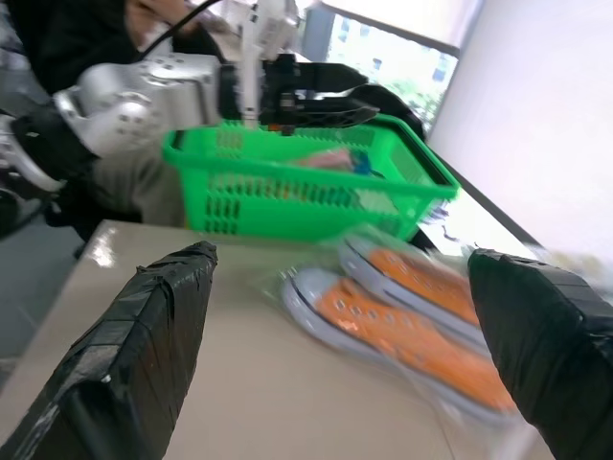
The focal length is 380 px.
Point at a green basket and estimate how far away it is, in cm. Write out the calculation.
Pixel: (243, 186)
Edges: (182, 183), (450, 175)
Apparent size = sqrt((450 - 182)^2 + (183 - 175)^2) = 268 px
True size: about 36.1 cm
Depth = focal length * true size / apparent size = 380 * 36.1 / 268 = 51.2 cm
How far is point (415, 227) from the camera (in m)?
0.543
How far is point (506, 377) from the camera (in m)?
0.083
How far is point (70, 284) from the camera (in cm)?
39.5
